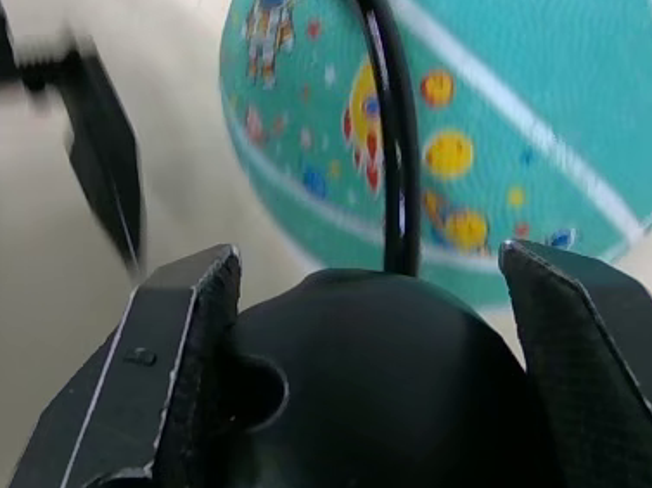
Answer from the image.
Between the black hose seen at (396, 108) and the spot at (348, 383), the greater distance from the camera belongs to the black hose seen at (396, 108).
The spot at (225, 263) is at a depth of 0.090m.
Relative to the camera, the spot at (267, 440) sits at a depth of 0.073m.
Depth comparison of the spot at (232, 258) and the spot at (386, 144): the farther is the spot at (386, 144).
Of the pair the spot at (353, 487) and the spot at (270, 186), the one farther out is the spot at (270, 186).
